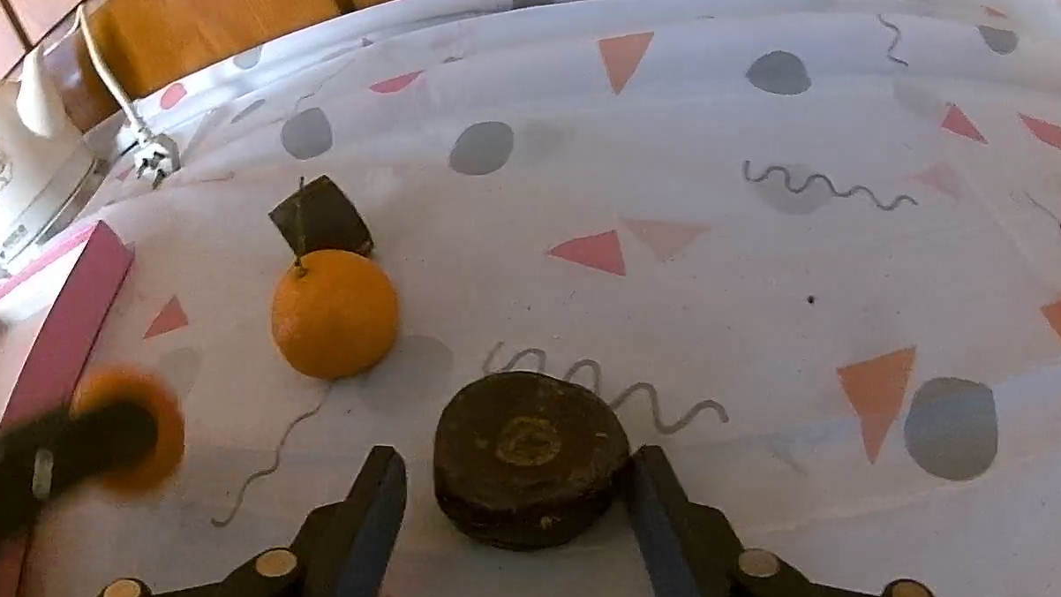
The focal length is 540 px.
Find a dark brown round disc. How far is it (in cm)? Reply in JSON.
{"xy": [529, 451], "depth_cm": 10.8}
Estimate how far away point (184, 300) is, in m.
0.209
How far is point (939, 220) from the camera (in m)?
0.143
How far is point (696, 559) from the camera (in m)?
0.075
